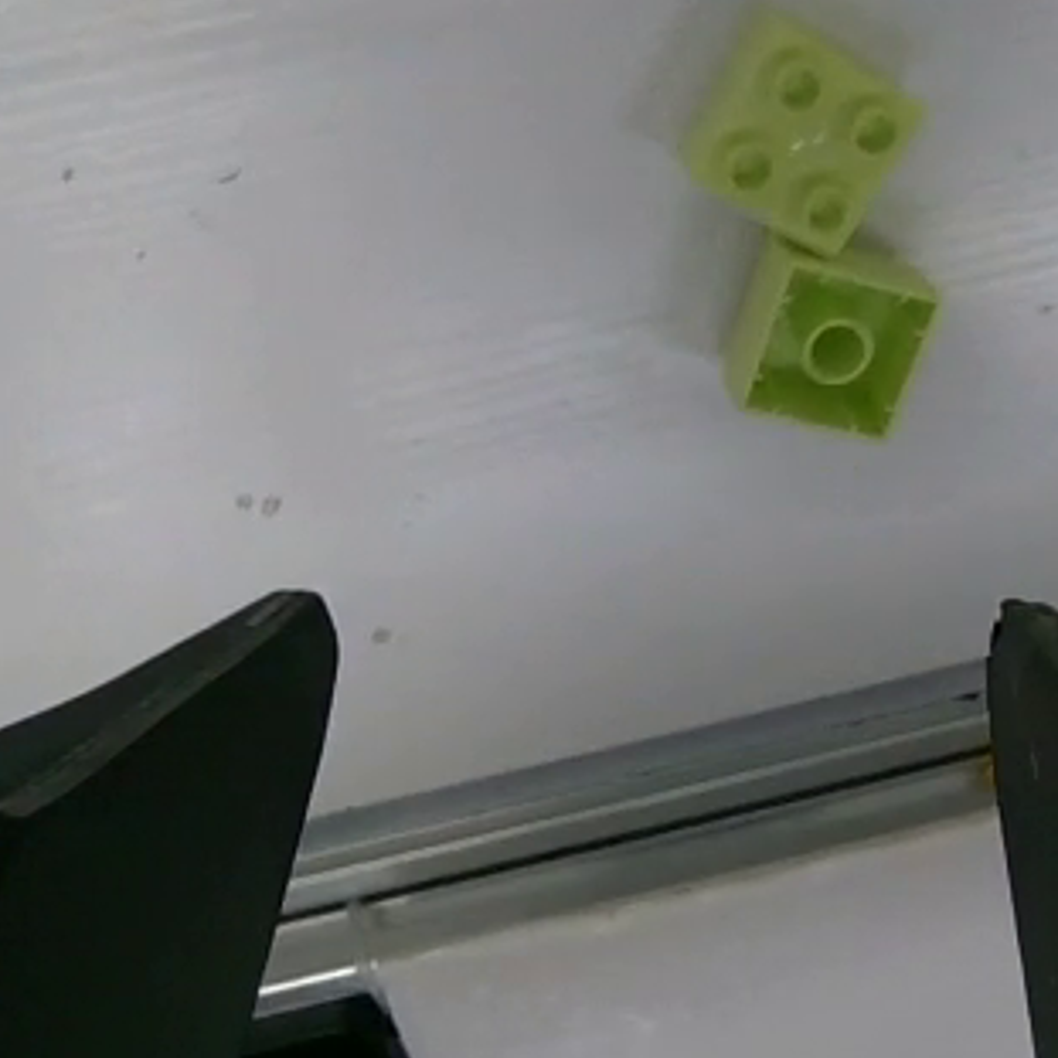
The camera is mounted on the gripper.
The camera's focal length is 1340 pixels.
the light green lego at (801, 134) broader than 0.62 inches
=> yes
